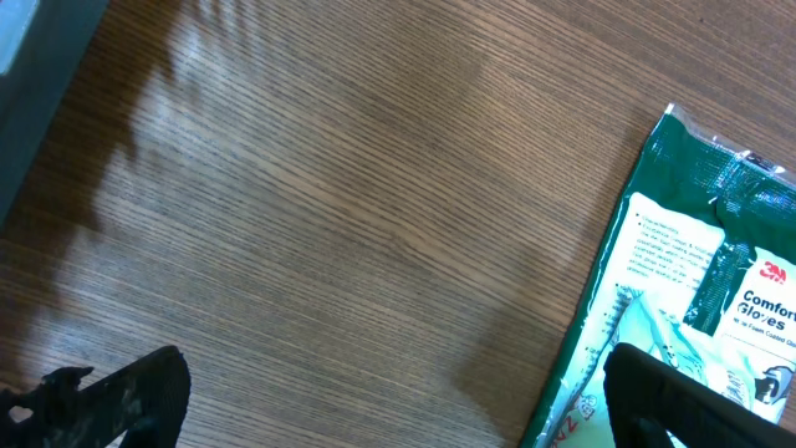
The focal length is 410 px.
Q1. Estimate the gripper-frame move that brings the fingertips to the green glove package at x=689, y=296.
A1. Right by 5.8 in, down by 1.9 in, forward by 3.8 in

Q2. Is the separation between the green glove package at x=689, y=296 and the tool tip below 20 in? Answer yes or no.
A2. Yes

